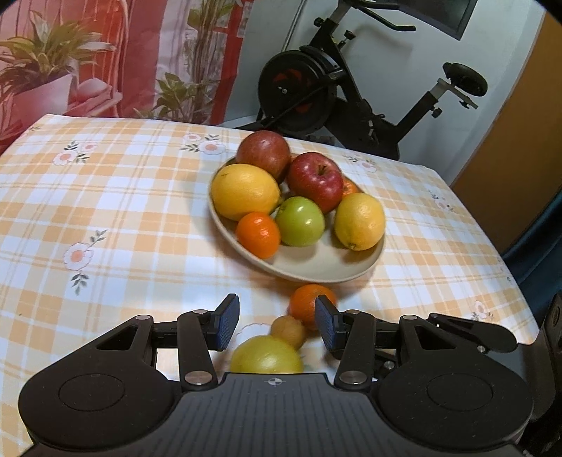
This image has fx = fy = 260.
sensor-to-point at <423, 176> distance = 19.6 inches.
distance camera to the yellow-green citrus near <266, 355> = 5.6 inches.
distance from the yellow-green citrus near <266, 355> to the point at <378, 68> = 58.2 inches.
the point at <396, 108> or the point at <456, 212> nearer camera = The point at <456, 212>.
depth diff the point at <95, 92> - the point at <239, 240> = 7.9 inches.
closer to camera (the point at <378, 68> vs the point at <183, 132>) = The point at <183, 132>.
